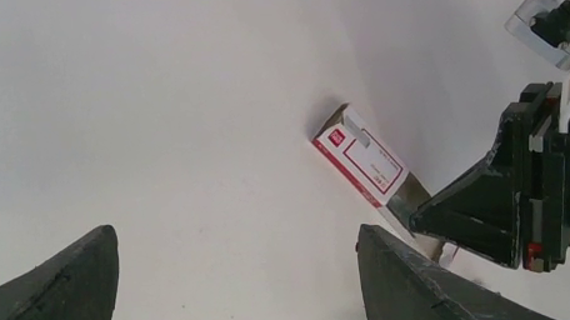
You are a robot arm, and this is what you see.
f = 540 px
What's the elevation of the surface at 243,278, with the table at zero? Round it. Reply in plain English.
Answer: Its height is 0.00 meters.
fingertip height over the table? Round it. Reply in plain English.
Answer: The tips are 0.17 meters up.
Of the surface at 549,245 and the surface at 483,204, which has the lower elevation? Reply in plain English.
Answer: The surface at 483,204 is lower.
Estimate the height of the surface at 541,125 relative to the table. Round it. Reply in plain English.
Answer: It's 0.12 meters up.
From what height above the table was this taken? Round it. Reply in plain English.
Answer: The camera is at 0.30 meters.
